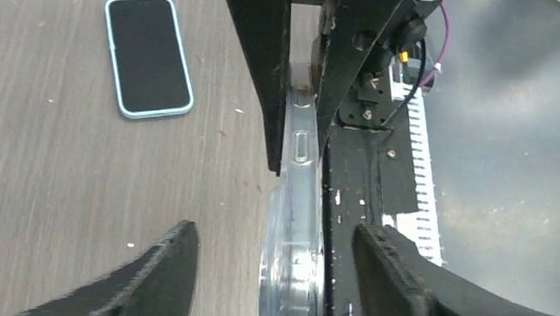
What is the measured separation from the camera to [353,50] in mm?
166

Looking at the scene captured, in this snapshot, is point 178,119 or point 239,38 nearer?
point 239,38

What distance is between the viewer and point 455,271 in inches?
19.54

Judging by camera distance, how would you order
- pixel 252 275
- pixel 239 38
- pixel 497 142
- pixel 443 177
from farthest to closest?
pixel 497 142, pixel 443 177, pixel 252 275, pixel 239 38

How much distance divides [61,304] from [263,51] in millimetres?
111

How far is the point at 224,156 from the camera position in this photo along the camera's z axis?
1.615ft

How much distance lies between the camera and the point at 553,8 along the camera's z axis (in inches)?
28.14

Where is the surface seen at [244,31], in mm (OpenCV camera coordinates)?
(-12, -44, 160)

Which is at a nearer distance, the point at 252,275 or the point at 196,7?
the point at 252,275

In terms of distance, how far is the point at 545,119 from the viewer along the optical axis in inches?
24.28

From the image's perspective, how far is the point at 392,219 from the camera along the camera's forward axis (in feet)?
1.657

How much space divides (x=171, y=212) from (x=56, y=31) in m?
0.242

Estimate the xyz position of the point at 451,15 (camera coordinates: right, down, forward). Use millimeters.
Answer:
(248, -205, 655)

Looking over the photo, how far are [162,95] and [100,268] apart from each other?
188 millimetres

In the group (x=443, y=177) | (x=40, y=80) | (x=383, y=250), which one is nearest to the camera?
(x=383, y=250)

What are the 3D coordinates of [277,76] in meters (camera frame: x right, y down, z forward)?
(-0.001, -0.031, 0.174)

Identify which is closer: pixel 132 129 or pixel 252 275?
pixel 252 275

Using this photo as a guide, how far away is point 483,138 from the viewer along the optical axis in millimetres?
579

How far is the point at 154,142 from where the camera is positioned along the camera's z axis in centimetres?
48.1

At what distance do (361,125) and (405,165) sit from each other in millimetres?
71

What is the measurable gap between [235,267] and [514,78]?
471 millimetres

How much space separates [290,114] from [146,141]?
0.341 metres

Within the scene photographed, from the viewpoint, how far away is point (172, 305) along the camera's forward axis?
4.38 inches
